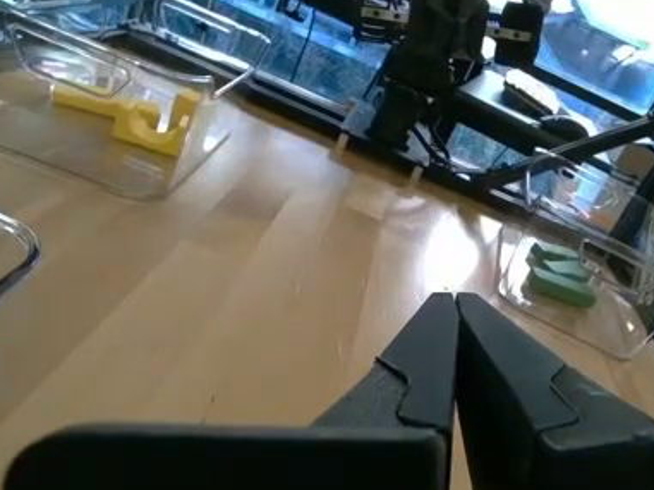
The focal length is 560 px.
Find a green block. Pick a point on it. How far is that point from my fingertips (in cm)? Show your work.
Where the fingertips would meet: pixel (454, 319), depth ~ 11.0 cm
Green block: pixel (548, 284), depth ~ 61.1 cm
Forward = object depth - fingertip depth = 61.1 - 11.0 = 50.1 cm
Right of the fingertips ~ 15.0 cm
Down from the fingertips ~ 5.0 cm
Distance = sqrt(forward**2 + right**2 + down**2) = sqrt(50.1**2 + 15.0**2 + 5.0**2) = 52.5 cm
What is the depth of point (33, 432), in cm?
23.8
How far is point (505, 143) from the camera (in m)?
1.16
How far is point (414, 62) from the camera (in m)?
0.69
